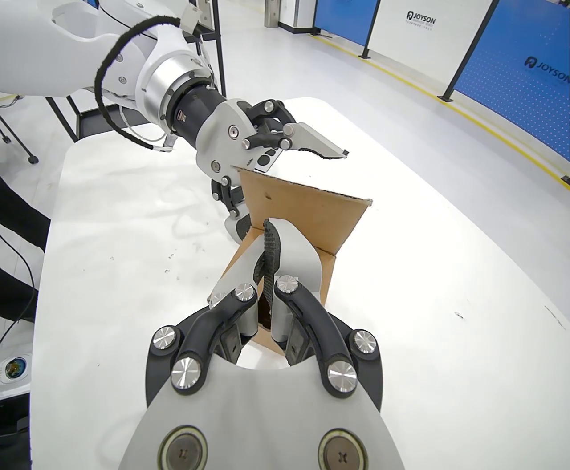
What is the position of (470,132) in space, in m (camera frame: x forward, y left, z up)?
(1.720, -1.775, 0.879)

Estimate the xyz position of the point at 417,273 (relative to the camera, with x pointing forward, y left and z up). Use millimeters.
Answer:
(262, -187, -53)

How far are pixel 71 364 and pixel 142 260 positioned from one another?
12.2cm

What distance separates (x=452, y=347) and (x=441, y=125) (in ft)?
7.520

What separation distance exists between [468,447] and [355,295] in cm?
16.5

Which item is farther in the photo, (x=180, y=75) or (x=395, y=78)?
(x=395, y=78)

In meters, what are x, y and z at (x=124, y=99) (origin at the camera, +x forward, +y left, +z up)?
(0.220, 0.153, 0.139)

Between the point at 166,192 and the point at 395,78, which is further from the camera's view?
the point at 395,78

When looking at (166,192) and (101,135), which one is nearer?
(166,192)

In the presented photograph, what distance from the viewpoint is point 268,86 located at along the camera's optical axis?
2014 millimetres

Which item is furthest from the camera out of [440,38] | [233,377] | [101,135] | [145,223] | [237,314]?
[440,38]

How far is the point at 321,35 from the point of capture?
3.214m

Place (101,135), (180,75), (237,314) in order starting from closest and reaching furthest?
(237,314) < (180,75) < (101,135)

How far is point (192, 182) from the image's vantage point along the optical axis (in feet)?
1.155

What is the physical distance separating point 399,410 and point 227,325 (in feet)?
0.705

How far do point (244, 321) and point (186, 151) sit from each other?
0.393 m

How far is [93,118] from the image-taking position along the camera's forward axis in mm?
1085

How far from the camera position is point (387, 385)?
0.196 m

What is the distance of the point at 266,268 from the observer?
0.115m

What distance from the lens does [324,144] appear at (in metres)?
0.165

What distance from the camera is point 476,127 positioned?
5.826 feet

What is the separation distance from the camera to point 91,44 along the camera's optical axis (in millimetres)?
168

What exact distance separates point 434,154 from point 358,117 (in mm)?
673
